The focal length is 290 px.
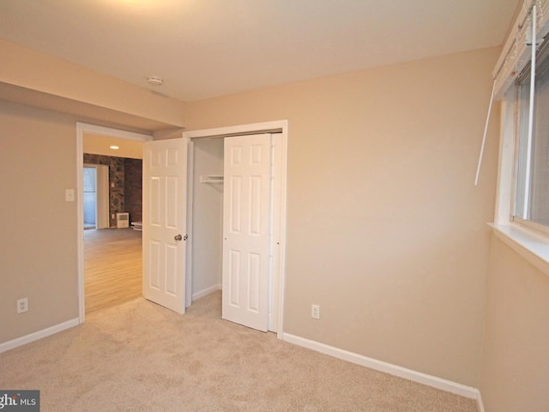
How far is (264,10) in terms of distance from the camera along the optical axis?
5.37 ft

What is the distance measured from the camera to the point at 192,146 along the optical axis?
3532 millimetres

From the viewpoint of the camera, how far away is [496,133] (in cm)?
191

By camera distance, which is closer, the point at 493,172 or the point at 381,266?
the point at 493,172

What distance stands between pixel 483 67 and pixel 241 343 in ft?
9.81

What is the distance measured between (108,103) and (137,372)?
235 cm

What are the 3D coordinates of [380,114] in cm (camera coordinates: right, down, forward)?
(86, -74, 229)

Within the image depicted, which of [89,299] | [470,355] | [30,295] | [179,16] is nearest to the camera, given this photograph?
[179,16]

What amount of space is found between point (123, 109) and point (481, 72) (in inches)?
119

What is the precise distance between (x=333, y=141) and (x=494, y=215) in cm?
131

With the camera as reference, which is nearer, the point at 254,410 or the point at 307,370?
the point at 254,410

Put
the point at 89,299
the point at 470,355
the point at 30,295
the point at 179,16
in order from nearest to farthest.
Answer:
1. the point at 179,16
2. the point at 470,355
3. the point at 30,295
4. the point at 89,299

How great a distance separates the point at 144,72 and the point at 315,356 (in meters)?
2.97

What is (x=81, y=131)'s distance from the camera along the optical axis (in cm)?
308

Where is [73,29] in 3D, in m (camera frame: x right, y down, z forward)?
(-1.31, -1.15, 1.90)

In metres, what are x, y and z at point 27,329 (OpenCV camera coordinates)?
(-2.31, 1.16, 2.74)

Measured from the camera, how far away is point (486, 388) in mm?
1802

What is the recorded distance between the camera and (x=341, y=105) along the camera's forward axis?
246 centimetres

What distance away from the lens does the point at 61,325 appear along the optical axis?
2.97m

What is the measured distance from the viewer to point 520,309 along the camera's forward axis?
4.19 ft

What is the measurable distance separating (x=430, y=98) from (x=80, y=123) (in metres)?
3.35

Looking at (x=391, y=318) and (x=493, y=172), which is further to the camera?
(x=391, y=318)

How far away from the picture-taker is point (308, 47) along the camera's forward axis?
2049 millimetres
